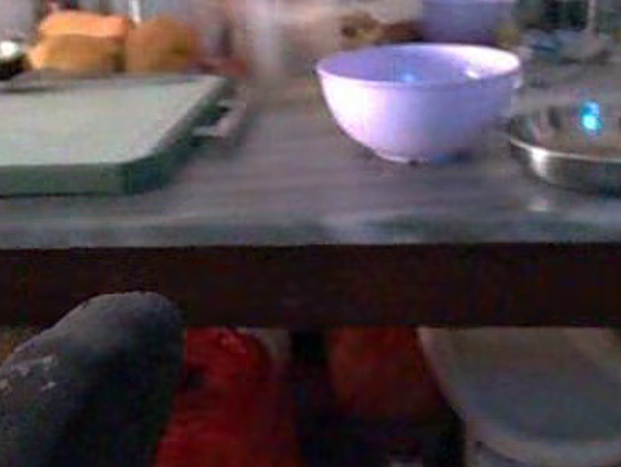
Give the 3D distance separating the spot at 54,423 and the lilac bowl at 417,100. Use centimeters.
~41.1 cm
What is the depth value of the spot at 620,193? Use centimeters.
~42.8 cm
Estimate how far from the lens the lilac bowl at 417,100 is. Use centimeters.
~45.7 cm
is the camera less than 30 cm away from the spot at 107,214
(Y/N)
N
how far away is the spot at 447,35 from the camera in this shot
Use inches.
~32.8 in
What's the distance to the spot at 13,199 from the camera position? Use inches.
~19.2 in
